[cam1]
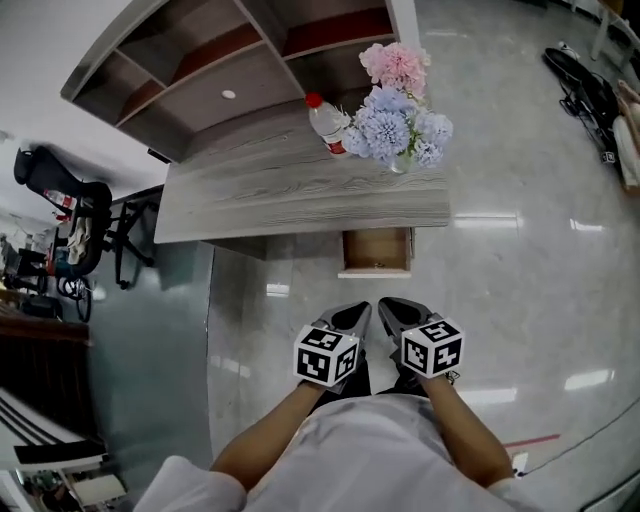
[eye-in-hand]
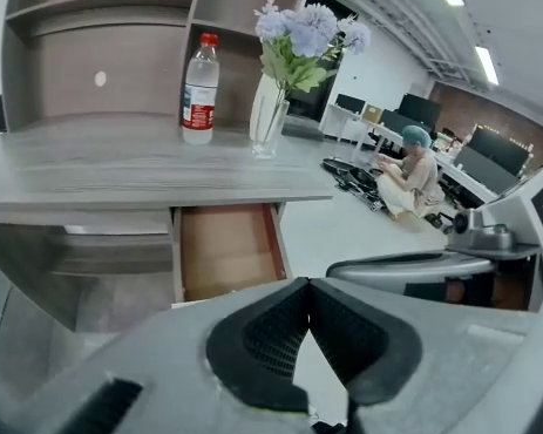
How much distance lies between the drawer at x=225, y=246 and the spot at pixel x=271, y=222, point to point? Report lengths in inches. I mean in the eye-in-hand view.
4.2

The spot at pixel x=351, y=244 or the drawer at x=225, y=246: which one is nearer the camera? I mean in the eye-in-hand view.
drawer at x=225, y=246

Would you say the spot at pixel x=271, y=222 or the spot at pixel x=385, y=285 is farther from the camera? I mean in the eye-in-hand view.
spot at pixel x=271, y=222

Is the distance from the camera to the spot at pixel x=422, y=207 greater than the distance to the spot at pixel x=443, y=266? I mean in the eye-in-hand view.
yep

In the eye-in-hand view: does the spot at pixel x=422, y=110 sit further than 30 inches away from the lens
yep

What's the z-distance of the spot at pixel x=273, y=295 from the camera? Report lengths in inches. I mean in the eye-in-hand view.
3.6

